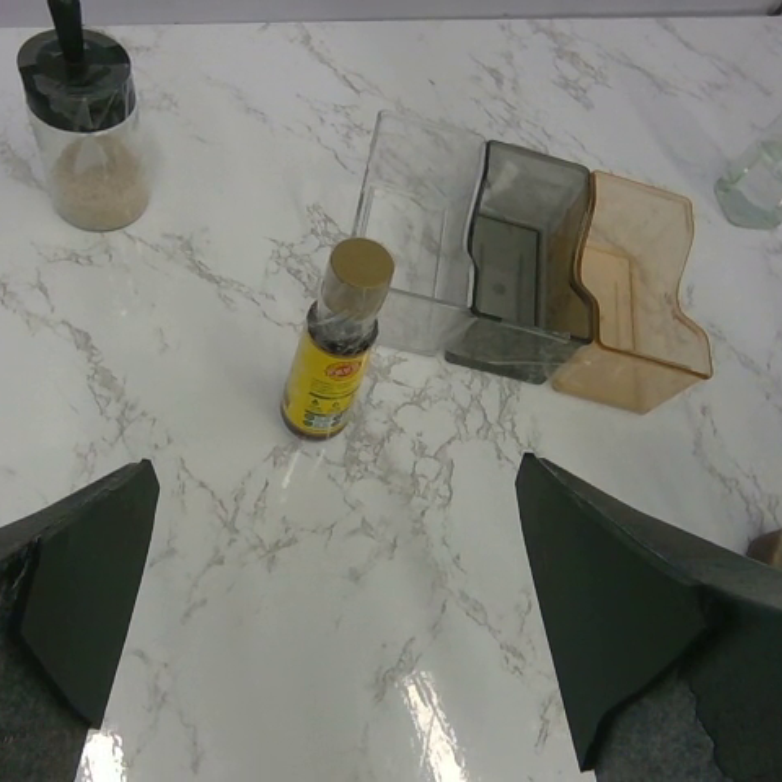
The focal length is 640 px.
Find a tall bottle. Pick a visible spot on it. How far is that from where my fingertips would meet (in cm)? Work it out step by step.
Where the fingertips would meet: at (332, 473), depth ≈ 14.9 cm
Tall bottle: at (328, 367), depth ≈ 32.3 cm
Ahead = object depth - fingertip depth = 32.3 - 14.9 = 17.4 cm
Right of the fingertips ≈ -0.4 cm
Down from the fingertips ≈ -3.2 cm
Straight-line distance = √(ahead² + right² + down²) = √(17.4² + (-0.4)² + (-3.2)²) = 17.7 cm
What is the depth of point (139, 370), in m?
0.401
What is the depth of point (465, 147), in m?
0.466
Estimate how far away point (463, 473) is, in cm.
40.9
